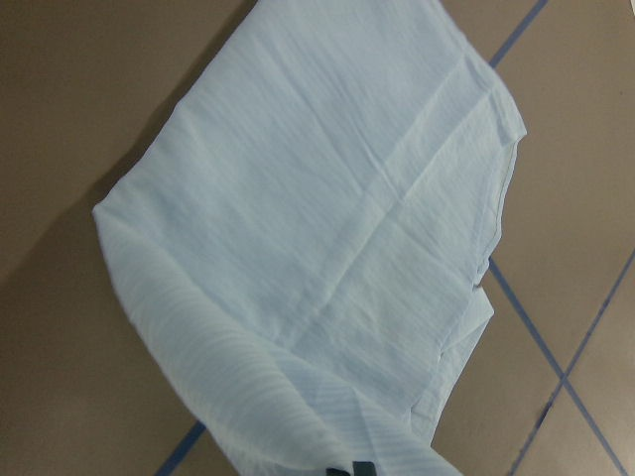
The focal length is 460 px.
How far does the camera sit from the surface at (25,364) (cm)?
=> 25.9 centimeters
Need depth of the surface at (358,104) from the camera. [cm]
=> 37.0 centimeters
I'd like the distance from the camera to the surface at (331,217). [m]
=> 0.362 meters
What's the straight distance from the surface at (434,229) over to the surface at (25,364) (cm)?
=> 32.5 centimeters
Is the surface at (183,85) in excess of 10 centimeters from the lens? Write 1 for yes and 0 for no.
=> 1
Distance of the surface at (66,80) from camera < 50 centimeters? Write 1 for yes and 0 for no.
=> 1
